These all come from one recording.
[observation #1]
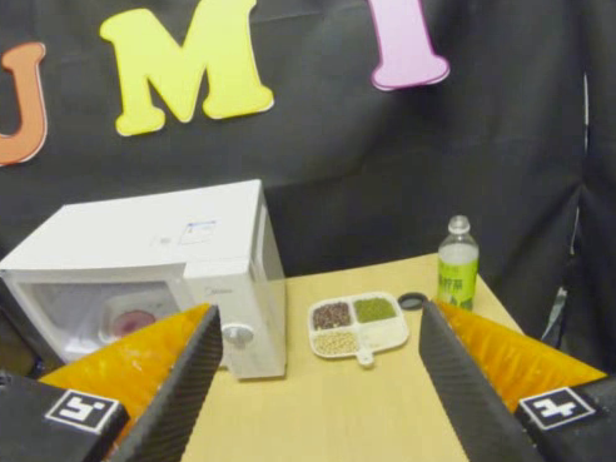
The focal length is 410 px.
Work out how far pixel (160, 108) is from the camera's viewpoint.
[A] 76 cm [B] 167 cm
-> [A] 76 cm
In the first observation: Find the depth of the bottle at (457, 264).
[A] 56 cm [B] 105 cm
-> [A] 56 cm
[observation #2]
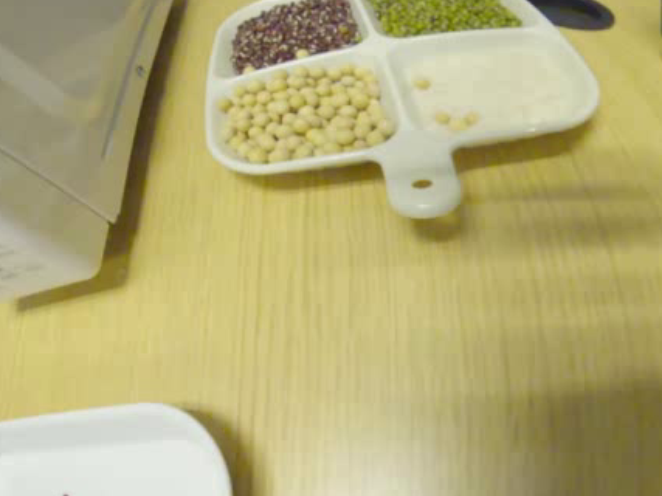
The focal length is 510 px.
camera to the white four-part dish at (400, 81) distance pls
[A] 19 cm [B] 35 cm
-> [A] 19 cm
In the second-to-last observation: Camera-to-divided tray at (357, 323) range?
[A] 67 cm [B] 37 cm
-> [A] 67 cm
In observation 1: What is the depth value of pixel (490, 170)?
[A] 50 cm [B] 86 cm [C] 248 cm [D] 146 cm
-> [B] 86 cm
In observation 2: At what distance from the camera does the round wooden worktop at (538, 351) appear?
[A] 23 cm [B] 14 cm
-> [B] 14 cm
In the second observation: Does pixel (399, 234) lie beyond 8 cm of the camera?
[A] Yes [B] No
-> [A] Yes
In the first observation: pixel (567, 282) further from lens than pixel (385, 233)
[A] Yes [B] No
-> [A] Yes
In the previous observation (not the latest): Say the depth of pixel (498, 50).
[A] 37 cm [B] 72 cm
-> [B] 72 cm
